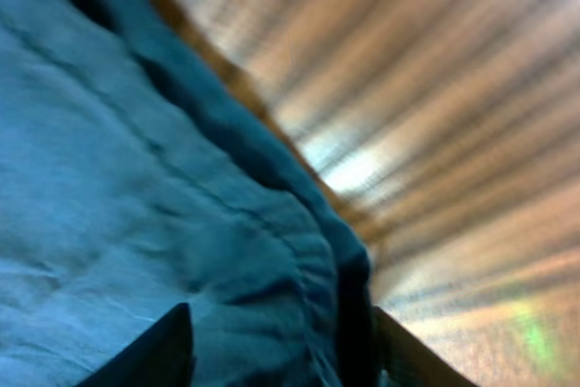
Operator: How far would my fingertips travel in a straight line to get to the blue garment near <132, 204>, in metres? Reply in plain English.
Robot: It measures 0.049 metres.
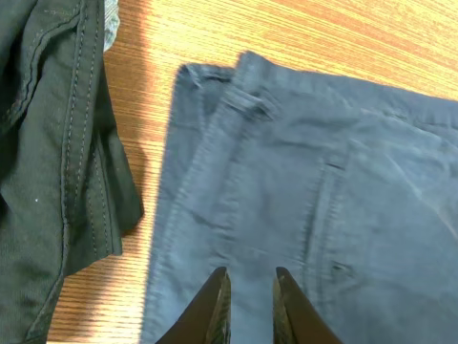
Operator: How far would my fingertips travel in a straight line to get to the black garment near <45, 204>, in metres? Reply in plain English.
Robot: It measures 0.101 metres.
